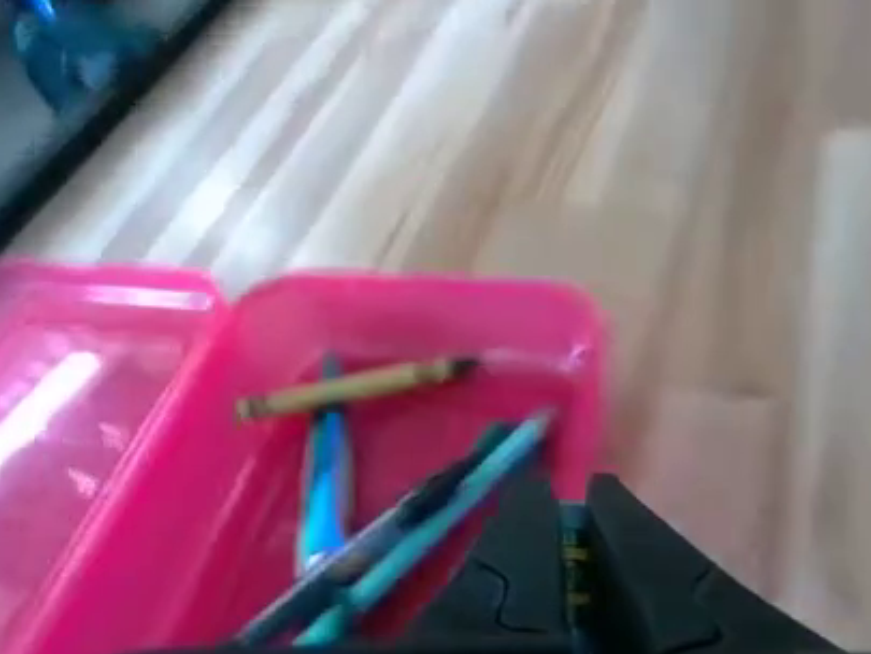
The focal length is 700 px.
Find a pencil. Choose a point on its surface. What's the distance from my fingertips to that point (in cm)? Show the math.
Where the fingertips would meet: at (585, 516), depth ≈ 11.0 cm
Pencil: at (390, 379), depth ≈ 24.8 cm
Ahead = object depth - fingertip depth = 24.8 - 11.0 = 13.8 cm
Right of the fingertips ≈ -5.6 cm
Down from the fingertips ≈ -2.4 cm
Straight-line distance = sqrt(ahead^2 + right^2 + down^2) = sqrt(13.8^2 + (-5.6)^2 + (-2.4)^2) = 15.1 cm
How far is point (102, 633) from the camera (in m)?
0.219
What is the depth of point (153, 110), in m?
0.449
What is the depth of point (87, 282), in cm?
34.9
